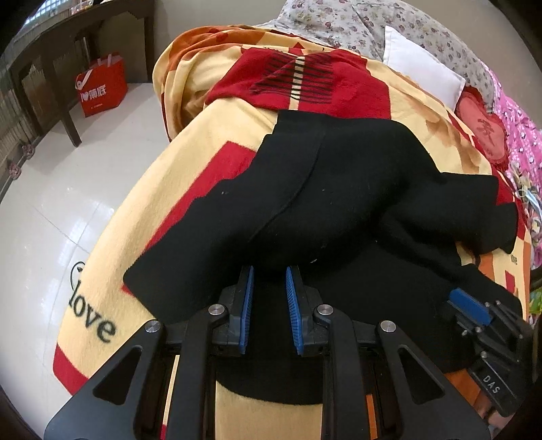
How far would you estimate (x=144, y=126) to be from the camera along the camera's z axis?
900 mm

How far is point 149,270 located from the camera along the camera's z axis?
0.107m

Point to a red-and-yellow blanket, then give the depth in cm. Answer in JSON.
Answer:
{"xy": [112, 271], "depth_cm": 11.4}

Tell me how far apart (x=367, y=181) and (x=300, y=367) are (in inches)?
5.19

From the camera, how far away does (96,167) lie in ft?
2.455

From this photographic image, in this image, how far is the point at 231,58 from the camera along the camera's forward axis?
28.6 centimetres

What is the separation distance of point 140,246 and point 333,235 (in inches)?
5.14

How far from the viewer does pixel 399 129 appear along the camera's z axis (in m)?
0.167

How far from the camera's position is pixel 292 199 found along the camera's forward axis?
0.126 m

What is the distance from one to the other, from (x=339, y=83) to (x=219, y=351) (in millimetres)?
301

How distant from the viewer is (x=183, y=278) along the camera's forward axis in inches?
4.06

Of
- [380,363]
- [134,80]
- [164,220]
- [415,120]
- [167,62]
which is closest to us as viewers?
[380,363]

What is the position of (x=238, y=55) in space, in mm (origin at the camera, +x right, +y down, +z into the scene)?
(-52, -294, 281)

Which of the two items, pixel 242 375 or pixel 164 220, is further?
pixel 164 220

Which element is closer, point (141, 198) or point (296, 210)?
point (296, 210)

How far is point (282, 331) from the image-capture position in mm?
109

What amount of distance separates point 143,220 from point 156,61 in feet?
5.451

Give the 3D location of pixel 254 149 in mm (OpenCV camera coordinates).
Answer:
(-12, -68, 186)
